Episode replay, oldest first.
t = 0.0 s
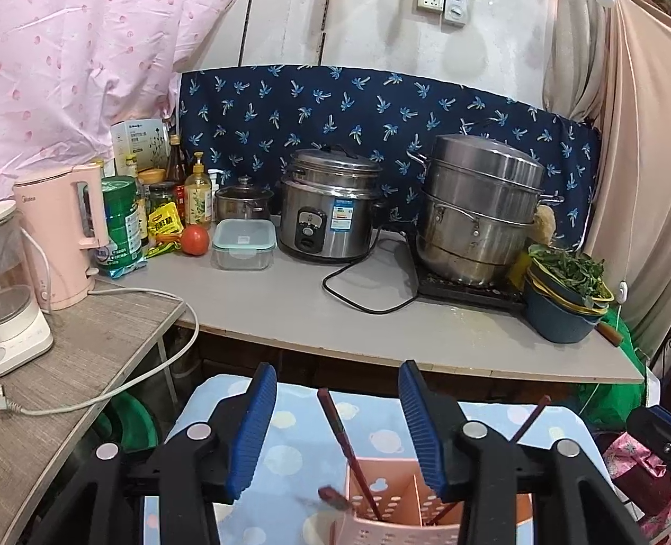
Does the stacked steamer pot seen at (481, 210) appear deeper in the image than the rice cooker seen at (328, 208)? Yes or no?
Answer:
no
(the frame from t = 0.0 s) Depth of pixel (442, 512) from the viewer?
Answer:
about 24.0 cm
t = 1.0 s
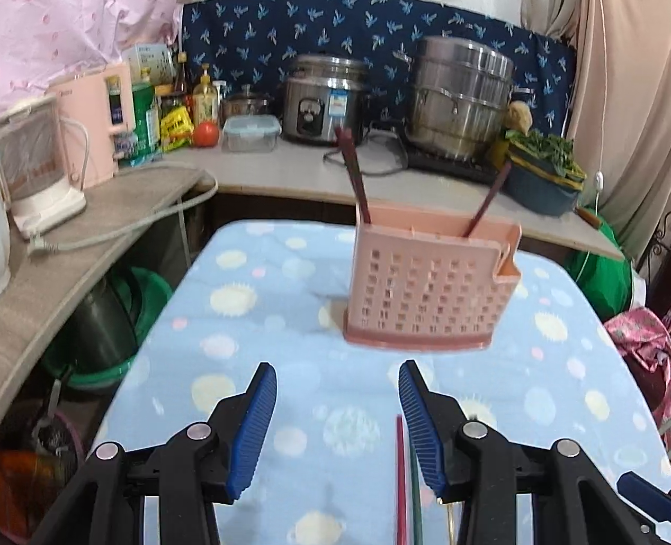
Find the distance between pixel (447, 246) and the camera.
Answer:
about 28.2 cm
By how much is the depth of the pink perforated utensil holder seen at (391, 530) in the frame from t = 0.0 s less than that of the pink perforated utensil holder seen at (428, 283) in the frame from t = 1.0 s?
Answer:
13.3 cm
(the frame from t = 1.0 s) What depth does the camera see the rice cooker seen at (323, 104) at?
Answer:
about 77.6 cm
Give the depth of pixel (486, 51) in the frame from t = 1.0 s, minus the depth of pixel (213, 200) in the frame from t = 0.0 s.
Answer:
-35.1 cm
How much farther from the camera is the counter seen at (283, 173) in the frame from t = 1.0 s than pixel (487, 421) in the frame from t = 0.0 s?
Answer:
23.9 cm
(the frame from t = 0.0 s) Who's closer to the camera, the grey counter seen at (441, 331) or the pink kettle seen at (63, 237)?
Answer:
the pink kettle
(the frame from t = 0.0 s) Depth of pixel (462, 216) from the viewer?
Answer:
about 63.7 cm
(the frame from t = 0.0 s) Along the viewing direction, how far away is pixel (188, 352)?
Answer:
about 71.8 cm
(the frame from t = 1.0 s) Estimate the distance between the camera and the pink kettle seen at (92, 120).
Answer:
about 45.4 cm
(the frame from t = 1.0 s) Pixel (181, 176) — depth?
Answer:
about 56.6 cm
